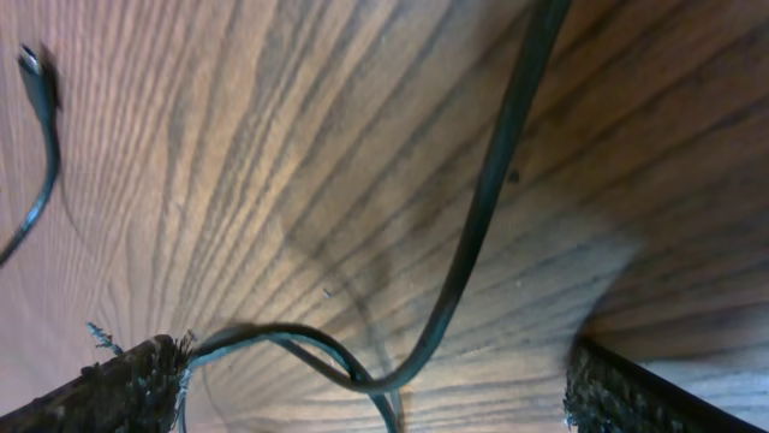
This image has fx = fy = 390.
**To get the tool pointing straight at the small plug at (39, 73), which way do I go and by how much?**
Just 136 mm to the left and 58 mm up.

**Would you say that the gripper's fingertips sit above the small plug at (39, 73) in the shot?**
No.

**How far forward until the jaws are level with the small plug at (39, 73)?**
It's 89 mm.

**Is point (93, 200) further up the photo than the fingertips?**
Yes.

